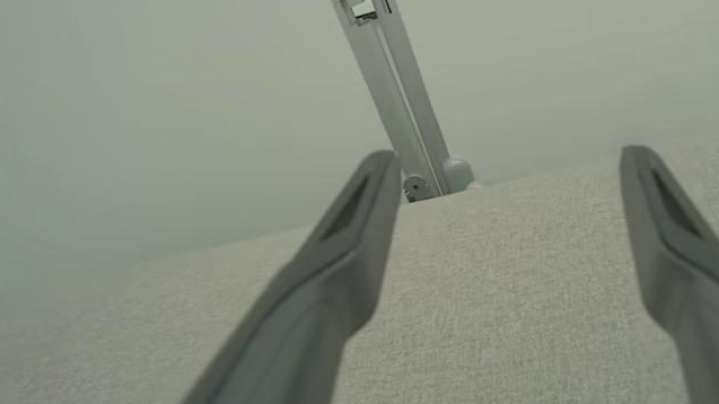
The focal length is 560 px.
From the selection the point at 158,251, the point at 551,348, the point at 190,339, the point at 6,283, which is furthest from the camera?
the point at 6,283

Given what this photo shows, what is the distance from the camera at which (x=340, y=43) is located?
724 mm

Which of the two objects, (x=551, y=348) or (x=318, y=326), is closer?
(x=318, y=326)

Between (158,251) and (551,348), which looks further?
(158,251)

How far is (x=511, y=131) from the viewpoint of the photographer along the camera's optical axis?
74.6cm

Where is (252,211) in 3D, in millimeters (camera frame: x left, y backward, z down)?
(155, -909, 11)

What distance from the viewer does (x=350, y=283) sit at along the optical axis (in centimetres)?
8.7

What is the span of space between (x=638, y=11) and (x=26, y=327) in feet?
2.323

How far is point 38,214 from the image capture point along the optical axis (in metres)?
1.009

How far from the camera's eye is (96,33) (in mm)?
799

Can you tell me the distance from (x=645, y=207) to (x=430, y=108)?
27.01 inches

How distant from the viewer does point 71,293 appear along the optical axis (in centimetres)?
60.0

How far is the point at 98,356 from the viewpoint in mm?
471

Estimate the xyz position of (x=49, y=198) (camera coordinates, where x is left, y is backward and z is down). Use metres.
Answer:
(0.468, -0.983, -0.013)

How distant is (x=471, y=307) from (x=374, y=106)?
1.518 feet

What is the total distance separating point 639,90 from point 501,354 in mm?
512

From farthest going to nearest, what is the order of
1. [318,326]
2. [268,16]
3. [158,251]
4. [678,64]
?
1. [158,251]
2. [268,16]
3. [678,64]
4. [318,326]

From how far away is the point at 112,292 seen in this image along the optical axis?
0.566 meters

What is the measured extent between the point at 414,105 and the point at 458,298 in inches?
17.49

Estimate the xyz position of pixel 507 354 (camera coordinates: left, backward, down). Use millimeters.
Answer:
(-80, -306, 83)

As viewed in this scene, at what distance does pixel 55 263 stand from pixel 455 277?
2.887 ft

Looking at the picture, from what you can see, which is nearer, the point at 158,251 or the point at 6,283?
the point at 158,251

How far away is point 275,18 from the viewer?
2.381 ft
